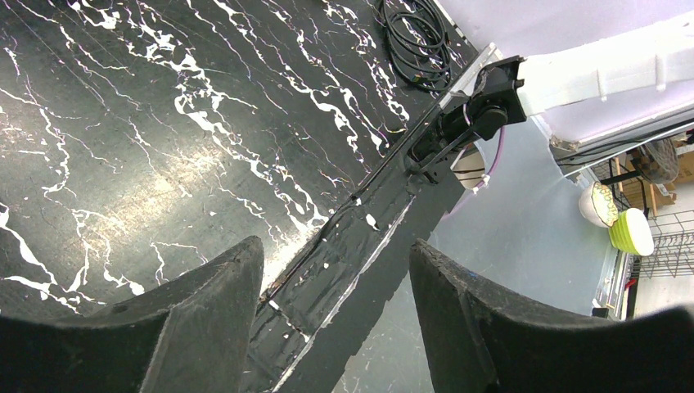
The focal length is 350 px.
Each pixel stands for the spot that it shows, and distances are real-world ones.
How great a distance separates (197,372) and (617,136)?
850 mm

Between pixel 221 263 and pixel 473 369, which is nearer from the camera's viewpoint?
pixel 473 369

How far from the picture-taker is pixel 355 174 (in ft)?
1.558

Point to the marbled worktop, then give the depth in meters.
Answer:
[122, 123], 0.346 meters

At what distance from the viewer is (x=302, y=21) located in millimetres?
497

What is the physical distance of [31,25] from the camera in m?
0.328

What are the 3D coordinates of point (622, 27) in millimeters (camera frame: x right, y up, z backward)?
(483, 296, -599)

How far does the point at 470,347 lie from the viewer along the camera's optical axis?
8.0 cm

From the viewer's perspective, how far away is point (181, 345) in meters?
0.073

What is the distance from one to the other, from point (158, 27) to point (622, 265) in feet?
3.266

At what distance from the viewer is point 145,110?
14.18 inches

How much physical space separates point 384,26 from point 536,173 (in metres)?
0.416

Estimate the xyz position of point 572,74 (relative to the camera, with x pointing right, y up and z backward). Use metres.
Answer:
(0.273, 0.148, -0.411)

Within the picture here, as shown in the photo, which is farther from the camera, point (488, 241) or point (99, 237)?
point (488, 241)

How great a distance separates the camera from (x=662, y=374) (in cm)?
3.7

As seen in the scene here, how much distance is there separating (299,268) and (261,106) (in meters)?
0.201

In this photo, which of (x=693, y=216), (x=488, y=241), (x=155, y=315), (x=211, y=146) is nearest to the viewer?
(x=155, y=315)

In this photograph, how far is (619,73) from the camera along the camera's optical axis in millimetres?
388
